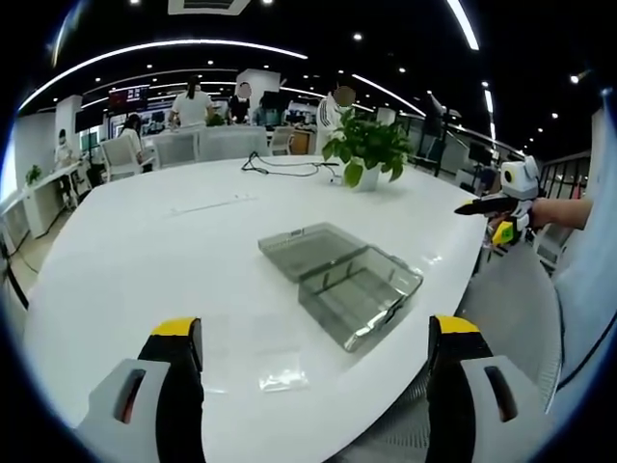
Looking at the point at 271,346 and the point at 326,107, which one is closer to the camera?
the point at 271,346

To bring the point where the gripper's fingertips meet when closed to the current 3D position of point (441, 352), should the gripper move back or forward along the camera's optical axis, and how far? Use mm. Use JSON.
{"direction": "back", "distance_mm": 54}

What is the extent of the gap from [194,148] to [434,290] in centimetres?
189.3

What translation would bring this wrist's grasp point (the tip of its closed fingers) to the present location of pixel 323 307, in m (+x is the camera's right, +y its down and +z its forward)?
(0.008, 0.030, 0.107)

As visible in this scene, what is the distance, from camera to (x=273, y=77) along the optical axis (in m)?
4.218

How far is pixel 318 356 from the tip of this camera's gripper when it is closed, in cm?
12.7

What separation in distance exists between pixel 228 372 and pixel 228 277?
158 millimetres

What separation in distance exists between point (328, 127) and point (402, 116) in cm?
435.4

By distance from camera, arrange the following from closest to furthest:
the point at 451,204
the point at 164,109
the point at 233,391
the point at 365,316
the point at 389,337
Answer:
the point at 233,391 < the point at 389,337 < the point at 365,316 < the point at 451,204 < the point at 164,109

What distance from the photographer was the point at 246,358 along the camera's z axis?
0.189 m

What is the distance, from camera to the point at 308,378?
17.9cm

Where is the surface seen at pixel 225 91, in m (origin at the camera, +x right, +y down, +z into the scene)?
(-2.434, -3.815, 4.234)

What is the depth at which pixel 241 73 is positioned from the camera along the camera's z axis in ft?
12.659

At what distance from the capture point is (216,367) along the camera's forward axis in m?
0.170

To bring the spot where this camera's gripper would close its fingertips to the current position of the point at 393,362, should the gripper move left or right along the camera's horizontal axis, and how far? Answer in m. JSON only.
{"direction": "right", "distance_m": 0.097}

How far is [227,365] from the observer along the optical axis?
17.5 centimetres

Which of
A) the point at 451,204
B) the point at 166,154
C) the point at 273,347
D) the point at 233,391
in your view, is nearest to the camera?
the point at 233,391

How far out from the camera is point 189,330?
8.0cm

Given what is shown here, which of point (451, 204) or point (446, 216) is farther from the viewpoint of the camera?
point (451, 204)

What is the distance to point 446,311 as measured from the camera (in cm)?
27.8

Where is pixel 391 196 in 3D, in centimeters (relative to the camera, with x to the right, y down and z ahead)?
(32.0, -13.9, 78.5)

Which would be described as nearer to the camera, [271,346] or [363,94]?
[271,346]

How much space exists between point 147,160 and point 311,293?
202.4 cm

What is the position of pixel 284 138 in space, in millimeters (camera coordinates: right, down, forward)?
(-428, -1357, 2775)

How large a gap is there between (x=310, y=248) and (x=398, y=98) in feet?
18.824

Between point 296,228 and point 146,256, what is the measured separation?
33.4 centimetres

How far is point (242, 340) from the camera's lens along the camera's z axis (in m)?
0.209
